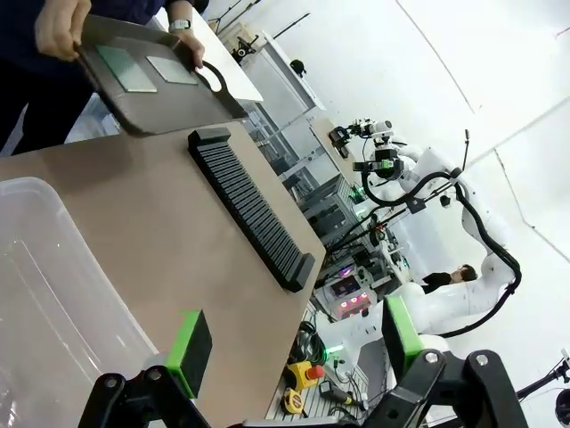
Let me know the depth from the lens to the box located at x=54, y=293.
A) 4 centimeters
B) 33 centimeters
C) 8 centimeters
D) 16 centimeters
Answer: B
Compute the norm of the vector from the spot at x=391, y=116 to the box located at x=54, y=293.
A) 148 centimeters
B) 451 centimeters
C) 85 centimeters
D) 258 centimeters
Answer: B
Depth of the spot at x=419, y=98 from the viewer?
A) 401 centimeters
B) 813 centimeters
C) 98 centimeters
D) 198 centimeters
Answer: A
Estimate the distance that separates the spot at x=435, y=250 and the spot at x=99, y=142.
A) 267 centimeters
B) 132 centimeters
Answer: A
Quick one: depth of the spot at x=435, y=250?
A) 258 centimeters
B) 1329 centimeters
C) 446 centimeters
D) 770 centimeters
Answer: A
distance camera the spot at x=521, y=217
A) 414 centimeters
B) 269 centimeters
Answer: A
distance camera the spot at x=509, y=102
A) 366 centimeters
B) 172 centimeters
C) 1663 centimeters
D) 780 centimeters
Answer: A
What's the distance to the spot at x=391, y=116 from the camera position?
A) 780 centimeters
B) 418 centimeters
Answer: B
